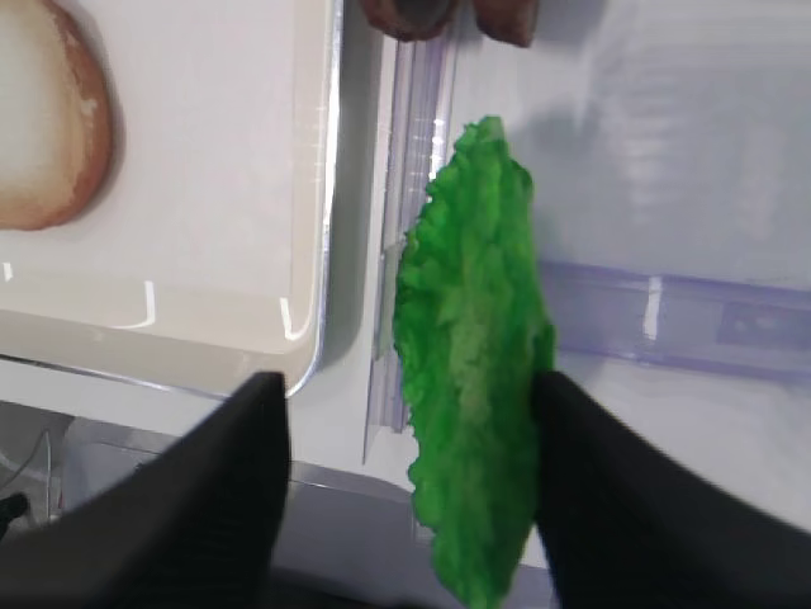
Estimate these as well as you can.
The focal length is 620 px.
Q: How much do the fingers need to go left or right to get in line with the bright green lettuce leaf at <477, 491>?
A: 0.014 m right, approximately.
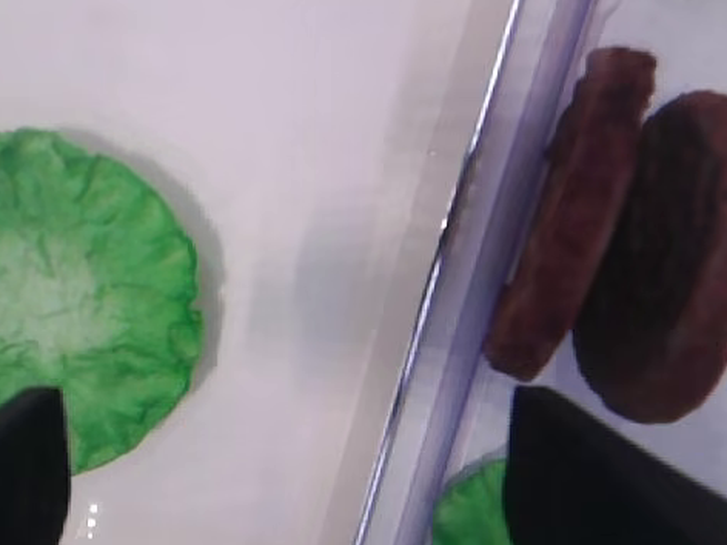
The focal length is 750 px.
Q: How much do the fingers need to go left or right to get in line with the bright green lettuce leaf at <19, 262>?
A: 0.091 m left, approximately.
